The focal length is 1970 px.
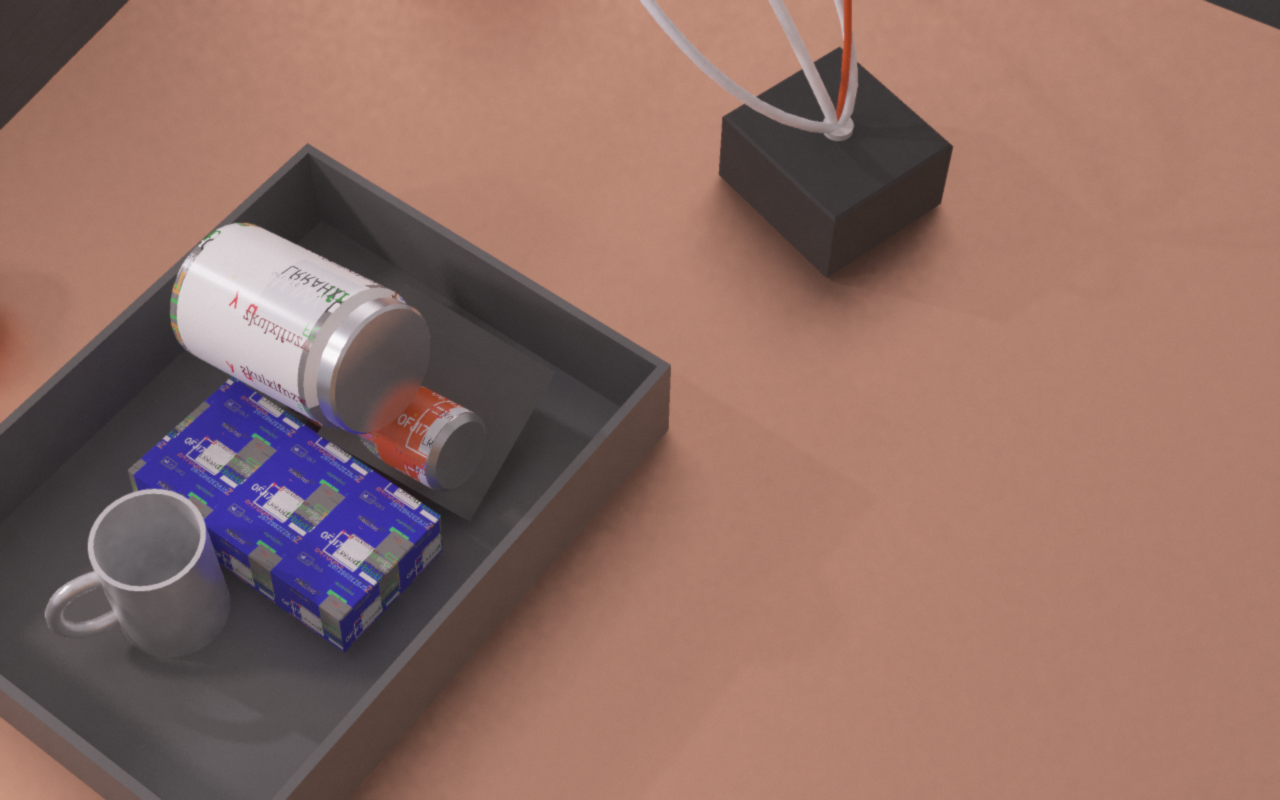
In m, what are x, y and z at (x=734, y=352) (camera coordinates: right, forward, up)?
(0.063, 1.315, 0.032)

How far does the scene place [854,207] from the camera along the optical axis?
51.26 inches

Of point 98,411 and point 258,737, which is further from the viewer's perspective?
point 98,411

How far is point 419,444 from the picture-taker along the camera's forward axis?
1.188 m

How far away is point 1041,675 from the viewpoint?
1.187 m

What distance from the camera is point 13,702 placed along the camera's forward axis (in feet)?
3.607

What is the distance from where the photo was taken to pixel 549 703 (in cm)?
117.4

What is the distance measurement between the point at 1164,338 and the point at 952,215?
0.557 ft

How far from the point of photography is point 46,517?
1238 mm

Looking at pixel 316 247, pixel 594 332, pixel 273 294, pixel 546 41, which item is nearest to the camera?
pixel 273 294

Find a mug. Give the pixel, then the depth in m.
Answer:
[148, 556], 1.203 m

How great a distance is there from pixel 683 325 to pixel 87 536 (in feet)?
1.345

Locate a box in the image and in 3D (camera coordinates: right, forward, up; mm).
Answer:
(294,512), at (-209, 1193, -68)

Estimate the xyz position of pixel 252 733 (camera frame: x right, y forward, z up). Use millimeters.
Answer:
(-228, 1159, -196)

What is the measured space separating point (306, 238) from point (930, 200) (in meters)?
0.434

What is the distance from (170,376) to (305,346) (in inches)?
7.96

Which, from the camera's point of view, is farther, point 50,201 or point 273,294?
point 50,201

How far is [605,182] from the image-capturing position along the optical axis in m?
1.395

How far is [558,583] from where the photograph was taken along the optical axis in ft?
3.998
